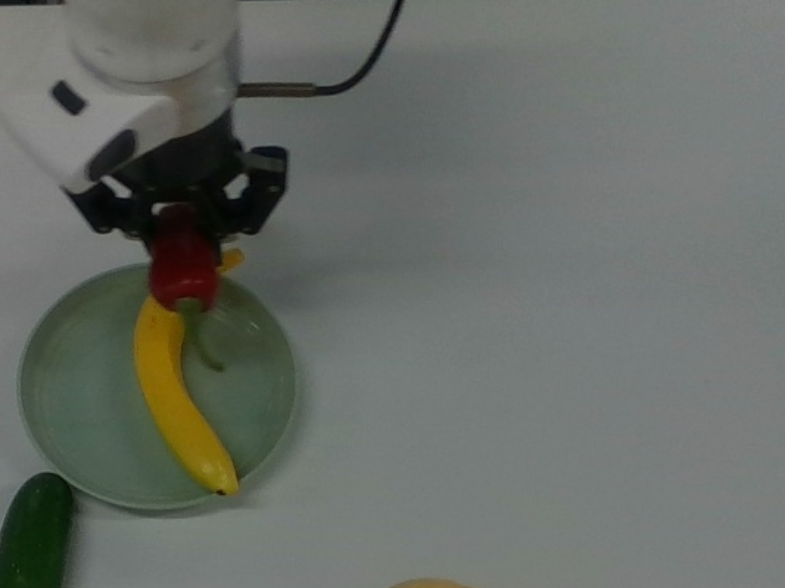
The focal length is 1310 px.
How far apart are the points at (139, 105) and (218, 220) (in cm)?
16.1
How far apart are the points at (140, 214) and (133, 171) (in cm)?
6.8
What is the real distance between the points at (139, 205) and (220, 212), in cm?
4.9
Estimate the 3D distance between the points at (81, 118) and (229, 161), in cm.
12.5
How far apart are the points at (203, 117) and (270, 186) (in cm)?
10.5
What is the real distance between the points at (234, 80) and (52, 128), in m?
0.10
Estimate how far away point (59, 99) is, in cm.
66.1
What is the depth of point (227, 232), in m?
0.82
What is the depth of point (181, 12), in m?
0.61
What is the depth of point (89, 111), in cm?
65.6
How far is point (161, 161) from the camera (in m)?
0.72
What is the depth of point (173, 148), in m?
0.70
